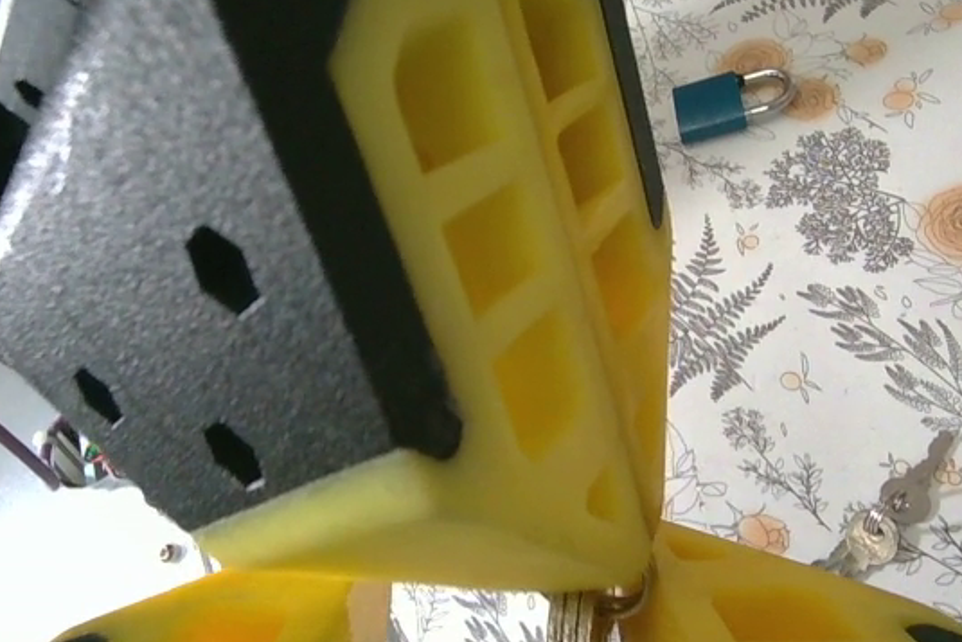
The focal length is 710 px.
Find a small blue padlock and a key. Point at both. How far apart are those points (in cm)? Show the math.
Small blue padlock: at (709, 105), depth ≈ 37.1 cm
Key: at (905, 493), depth ≈ 25.5 cm
Offset across the image ≈ 17.6 cm
Depth offset = 37.1 − 25.5 = 11.6 cm
Total distance = √(offset across the image² + depth offset²) = √(17.6² + 11.6²) = 21.1 cm
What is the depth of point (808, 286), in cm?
31.4
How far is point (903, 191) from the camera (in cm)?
31.8
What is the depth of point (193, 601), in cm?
7.0
